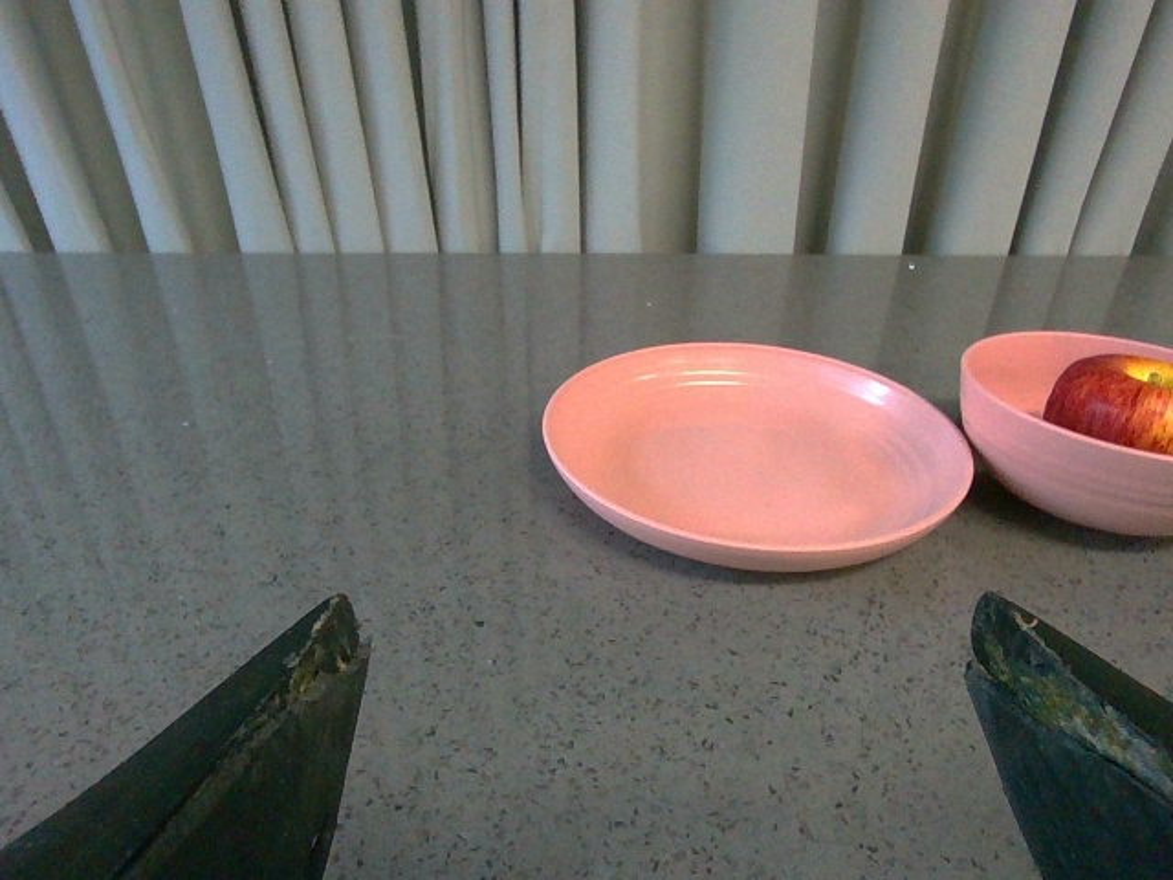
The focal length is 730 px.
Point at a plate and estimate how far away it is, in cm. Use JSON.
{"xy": [761, 450], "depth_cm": 36.9}
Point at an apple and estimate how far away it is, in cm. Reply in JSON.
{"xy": [1117, 402], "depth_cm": 30.2}
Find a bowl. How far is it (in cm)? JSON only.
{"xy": [1063, 461], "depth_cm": 28.2}
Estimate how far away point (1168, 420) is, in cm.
29.2
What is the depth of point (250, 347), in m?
0.497
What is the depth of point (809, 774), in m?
0.211
